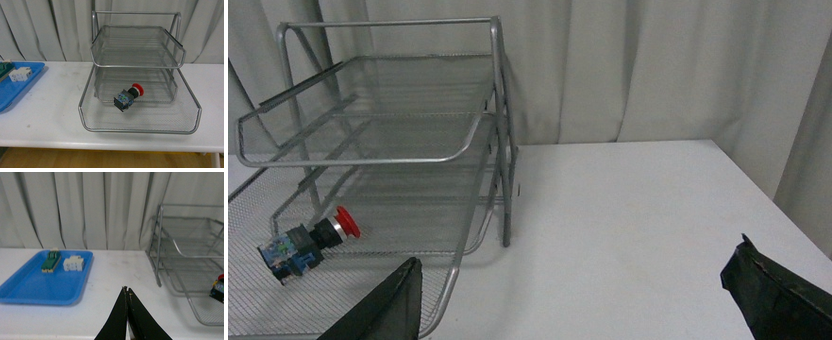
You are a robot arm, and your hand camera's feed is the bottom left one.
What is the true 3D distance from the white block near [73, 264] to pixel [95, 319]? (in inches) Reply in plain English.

The straight-line distance between the white block near [73, 264] and pixel [95, 319] is 10.2 in.

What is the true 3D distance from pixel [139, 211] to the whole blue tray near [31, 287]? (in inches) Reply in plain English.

The straight-line distance between pixel [139, 211] and the whole blue tray near [31, 287] is 21.3 in.

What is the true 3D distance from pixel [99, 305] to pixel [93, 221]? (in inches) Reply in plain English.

The straight-line distance between pixel [99, 305] and pixel [93, 221] is 15.8 in.

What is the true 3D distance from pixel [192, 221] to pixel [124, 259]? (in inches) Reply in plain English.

The straight-line distance between pixel [192, 221] and pixel [124, 259] is 14.5 in.

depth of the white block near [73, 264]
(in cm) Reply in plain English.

In camera coordinates, the white block near [73, 264] has a depth of 57.2 cm.

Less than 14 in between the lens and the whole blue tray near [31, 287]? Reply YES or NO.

NO

